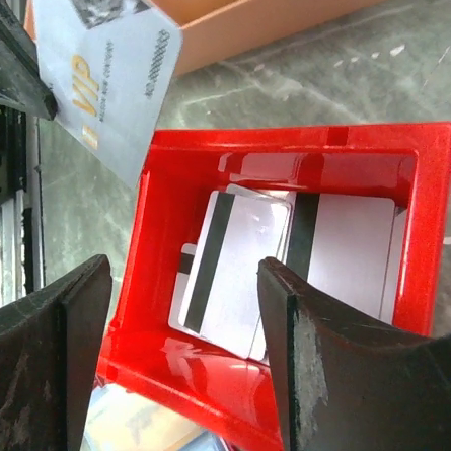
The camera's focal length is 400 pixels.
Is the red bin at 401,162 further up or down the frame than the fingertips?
The red bin at 401,162 is further up in the frame.
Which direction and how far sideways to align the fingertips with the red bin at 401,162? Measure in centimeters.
Approximately 7.1 centimetres right.
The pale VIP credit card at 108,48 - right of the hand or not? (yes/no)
no
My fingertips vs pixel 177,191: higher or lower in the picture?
The fingertips are lower in the picture.
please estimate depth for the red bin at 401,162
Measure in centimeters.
Roughly 13.4 centimetres.
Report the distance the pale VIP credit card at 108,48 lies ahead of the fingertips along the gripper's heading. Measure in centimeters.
It's 2.7 centimetres.
